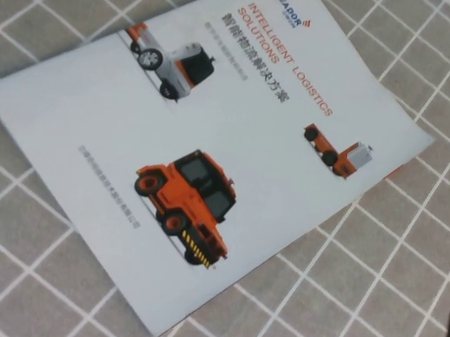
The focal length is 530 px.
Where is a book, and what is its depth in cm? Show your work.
Location: (200, 135)
Edge pixels: (141, 22), (293, 240)
Size in pixels = sqrt((293 - 141)^2 + (240 - 22)^2) = 266 px
Actual size ≈ 21.4 cm
Depth = focal length * actual size / size in pixels = 530 * 21.4 / 266 = 42.6 cm
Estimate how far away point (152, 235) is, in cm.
37.2
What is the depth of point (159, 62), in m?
0.421
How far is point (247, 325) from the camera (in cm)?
37.1
